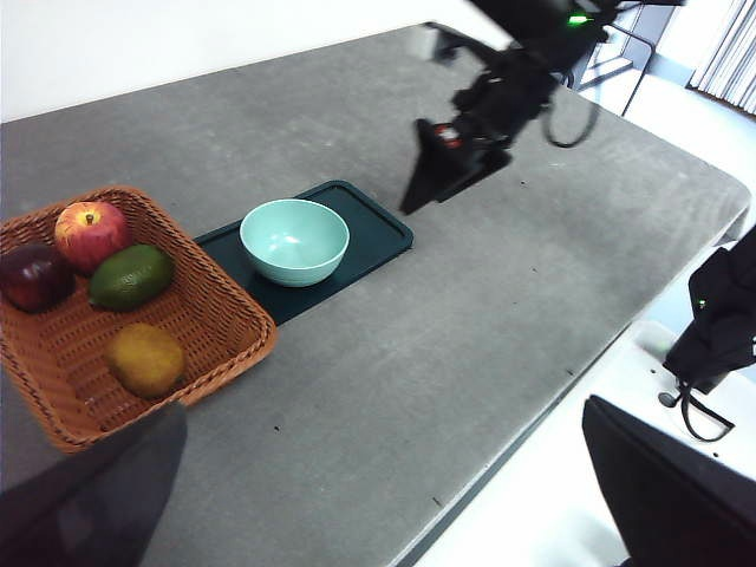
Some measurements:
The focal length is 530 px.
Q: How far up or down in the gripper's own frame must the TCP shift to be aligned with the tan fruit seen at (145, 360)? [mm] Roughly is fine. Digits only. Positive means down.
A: 154
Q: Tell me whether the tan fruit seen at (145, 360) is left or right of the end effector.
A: left
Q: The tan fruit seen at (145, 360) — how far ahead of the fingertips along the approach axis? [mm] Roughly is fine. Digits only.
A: 308
